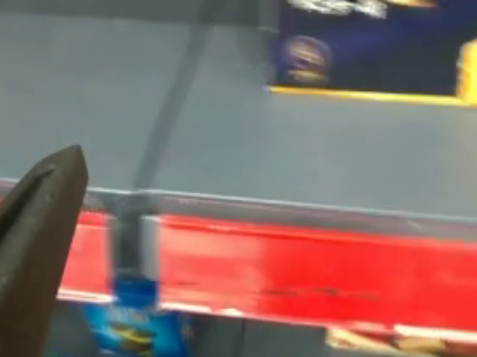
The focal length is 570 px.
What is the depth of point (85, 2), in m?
0.34
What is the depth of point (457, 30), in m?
0.24
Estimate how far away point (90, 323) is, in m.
0.58
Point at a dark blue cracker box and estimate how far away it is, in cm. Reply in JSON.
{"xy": [140, 331], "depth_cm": 57.0}
